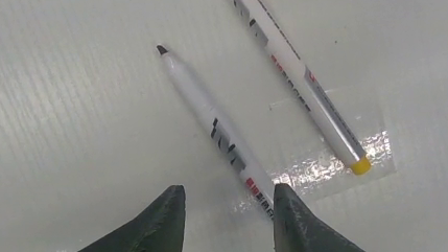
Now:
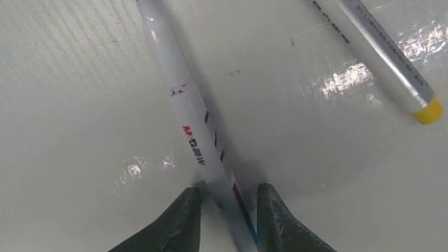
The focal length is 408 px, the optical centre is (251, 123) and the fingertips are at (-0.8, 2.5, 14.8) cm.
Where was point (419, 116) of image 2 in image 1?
[354, 168]
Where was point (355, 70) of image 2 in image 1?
[312, 131]
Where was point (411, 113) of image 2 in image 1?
[349, 165]
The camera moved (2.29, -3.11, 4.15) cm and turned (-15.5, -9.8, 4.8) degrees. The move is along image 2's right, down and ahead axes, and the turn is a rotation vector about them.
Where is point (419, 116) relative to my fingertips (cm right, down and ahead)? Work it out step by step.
Same point in image 1: (354, 168)
Lens distortion: small
Corrected for the turn = (354, 168) rotated by (15.5, 9.8, -4.8) degrees = (433, 43)
Disparity in y = 43 - 116 = -73 px
Pixels from centre = 43 - 123 = -80 px
Depth = (focal length * move down - pixels from centre * move ahead) / disparity = (408 * (-3.11) - (-80) * 4.15) / (-73) = (-1268.88 - (-332)) / (-73) = -936.88 / (-73) = 12.8 cm
Right of the camera = (x - centre x) * depth / focal length = (419 - 251) * 12.8 / 408 = 5.3 cm
Down from the camera = (y - centre y) * depth / focal length = (116 - 123) * 12.8 / 408 = -0.2 cm
Offset = (right, down, depth) - fingertips = (5.3, -0.2, 12.8) - (-0.8, 2.5, 14.8) = (6.1, -2.7, -2.0) cm
Between the fingers? no
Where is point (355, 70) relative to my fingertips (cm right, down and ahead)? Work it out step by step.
Same point in image 1: (312, 131)
Lens distortion: small
Corrected for the turn = (312, 131) rotated by (15.5, 9.8, -4.8) degrees = (385, 7)
Disparity in y = 7 - 70 = -63 px
Pixels from centre = 7 - 123 = -116 px
Depth = (focal length * move down - pixels from centre * move ahead) / disparity = (408 * (-3.11) - (-116) * 4.15) / (-63) = (-1268.88 - (-481.4)) / (-63) = -787.48 / (-63) = 12.5 cm
Right of the camera = (x - centre x) * depth / focal length = (355 - 251) * 12.5 / 408 = 3.2 cm
Down from the camera = (y - centre y) * depth / focal length = (70 - 123) * 12.5 / 408 = -1.6 cm
Offset = (right, down, depth) - fingertips = (3.2, -1.6, 12.5) - (-0.8, 2.5, 14.8) = (4.0, -4.1, -2.3) cm
Between the fingers? no
